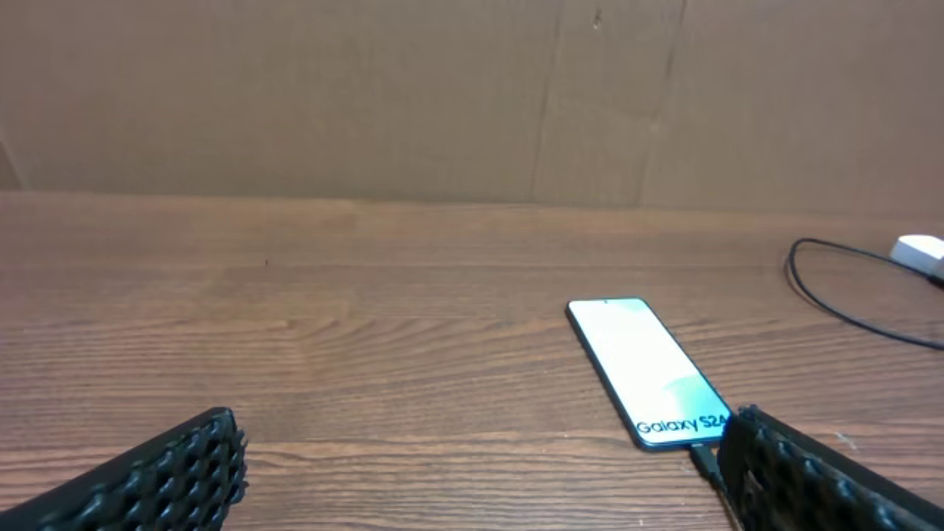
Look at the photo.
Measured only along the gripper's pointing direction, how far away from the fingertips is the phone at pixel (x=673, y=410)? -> Roughly 17.3 centimeters.
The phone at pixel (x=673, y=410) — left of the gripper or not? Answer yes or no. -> No.
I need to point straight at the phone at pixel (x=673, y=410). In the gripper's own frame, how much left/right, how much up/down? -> 13.4 centimeters right; 15.4 centimeters down.
